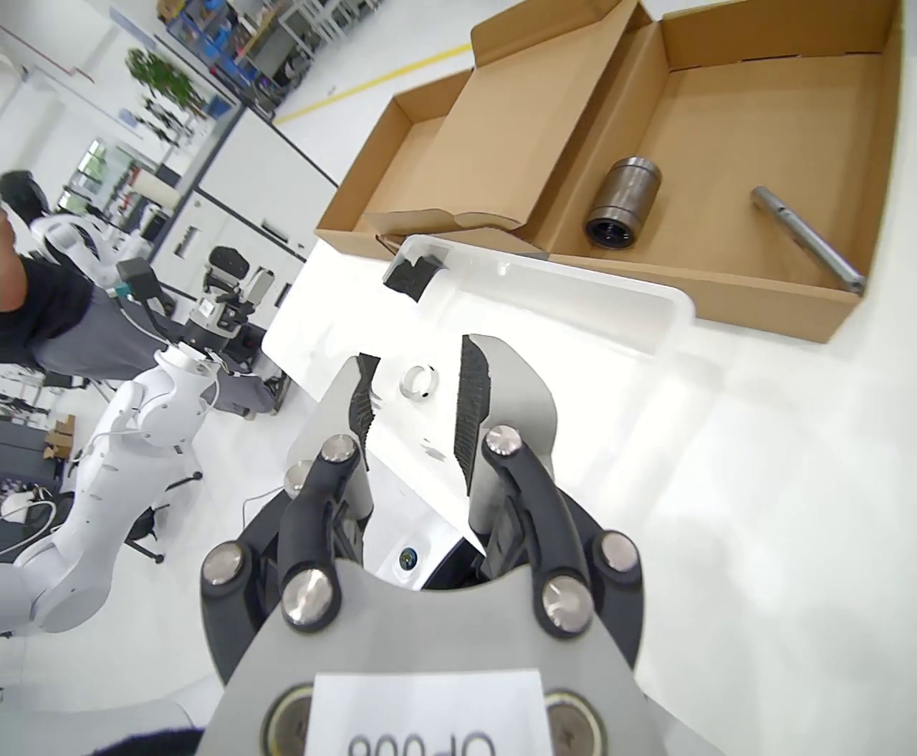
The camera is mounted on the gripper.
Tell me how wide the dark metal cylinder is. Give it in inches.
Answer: 2.0 inches
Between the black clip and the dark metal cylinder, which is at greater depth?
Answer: The black clip
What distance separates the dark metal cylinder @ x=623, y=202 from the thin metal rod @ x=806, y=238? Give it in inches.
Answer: 5.7 inches
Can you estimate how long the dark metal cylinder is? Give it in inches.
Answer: 3.5 inches
